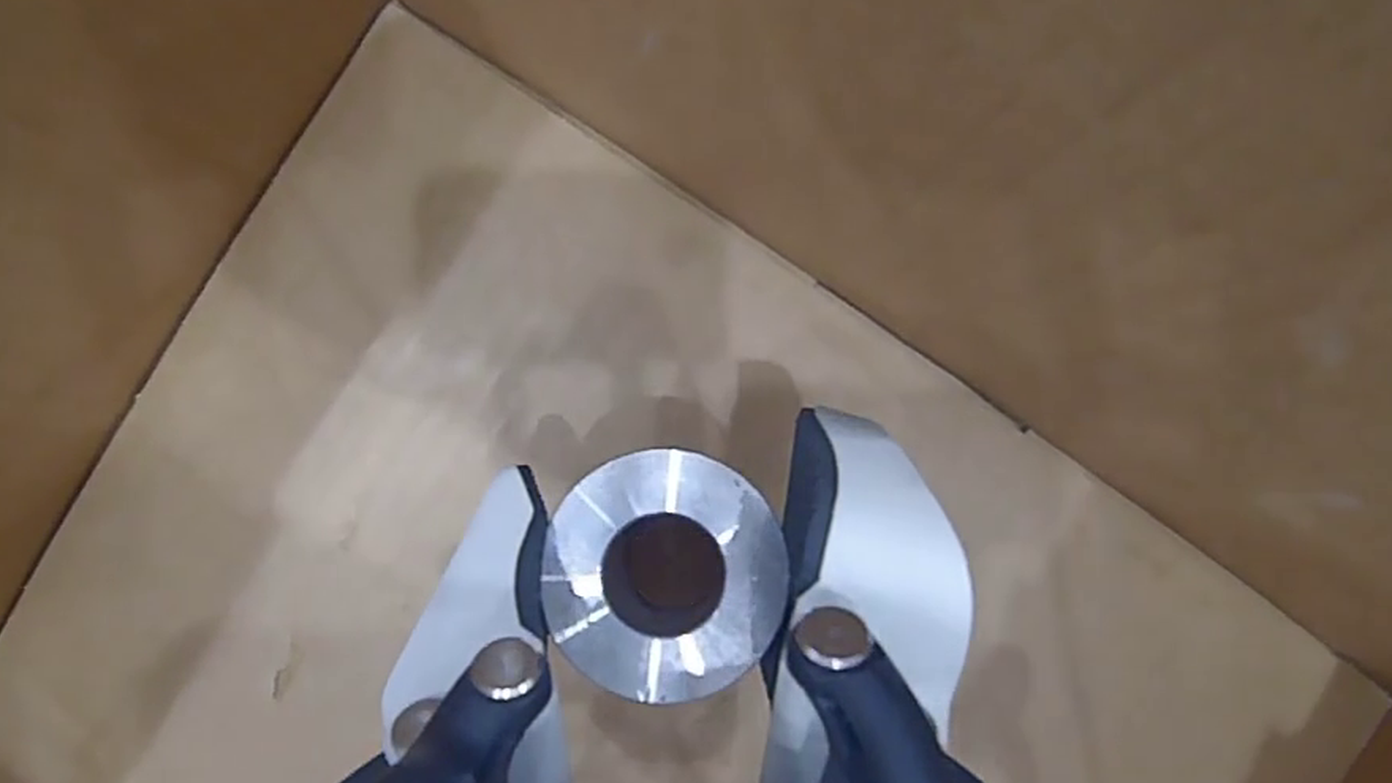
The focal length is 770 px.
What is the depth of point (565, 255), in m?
0.172
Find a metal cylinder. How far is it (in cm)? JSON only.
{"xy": [668, 576], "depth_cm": 10.8}
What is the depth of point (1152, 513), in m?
0.173
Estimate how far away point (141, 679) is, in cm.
17.7
